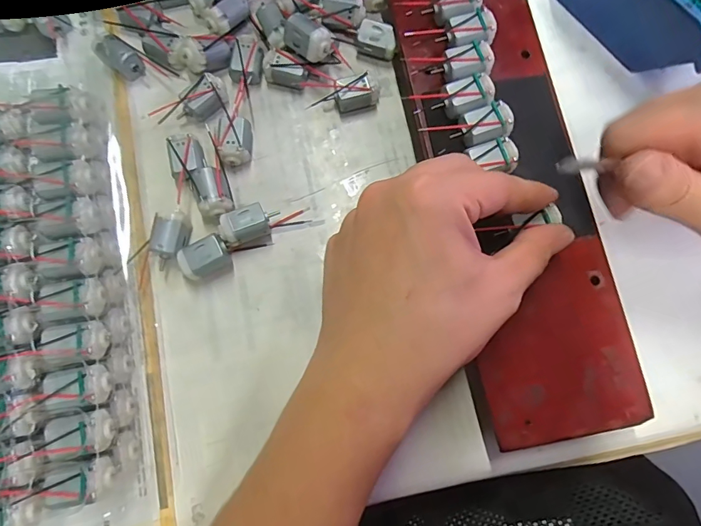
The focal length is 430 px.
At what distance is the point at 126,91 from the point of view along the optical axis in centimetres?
27.4

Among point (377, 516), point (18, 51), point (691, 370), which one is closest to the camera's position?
point (691, 370)

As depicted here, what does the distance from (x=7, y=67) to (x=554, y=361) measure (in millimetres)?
372

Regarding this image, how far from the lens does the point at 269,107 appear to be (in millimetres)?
278

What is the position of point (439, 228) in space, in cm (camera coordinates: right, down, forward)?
(3.5, -1.3, 16.7)

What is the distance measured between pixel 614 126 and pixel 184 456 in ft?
0.908

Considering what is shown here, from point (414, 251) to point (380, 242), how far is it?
0.016 metres

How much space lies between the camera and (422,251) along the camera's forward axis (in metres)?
0.165

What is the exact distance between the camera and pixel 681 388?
250 millimetres

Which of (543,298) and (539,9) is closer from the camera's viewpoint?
(543,298)

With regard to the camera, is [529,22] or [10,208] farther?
[529,22]

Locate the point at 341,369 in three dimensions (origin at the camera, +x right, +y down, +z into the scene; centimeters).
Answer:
(-0.4, 4.3, 17.4)

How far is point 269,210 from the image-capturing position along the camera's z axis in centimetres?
26.4

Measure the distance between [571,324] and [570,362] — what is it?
0.066 feet

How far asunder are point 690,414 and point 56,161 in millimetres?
379

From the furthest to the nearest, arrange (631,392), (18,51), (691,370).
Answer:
(18,51) > (691,370) > (631,392)

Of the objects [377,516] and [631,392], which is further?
[377,516]

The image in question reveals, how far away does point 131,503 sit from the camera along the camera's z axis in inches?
9.05

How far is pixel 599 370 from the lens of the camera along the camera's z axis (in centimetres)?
22.2

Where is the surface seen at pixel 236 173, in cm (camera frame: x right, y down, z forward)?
(-7.1, -5.6, 26.9)

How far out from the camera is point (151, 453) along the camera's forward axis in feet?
0.780

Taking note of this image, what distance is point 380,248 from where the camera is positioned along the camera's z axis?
0.175m
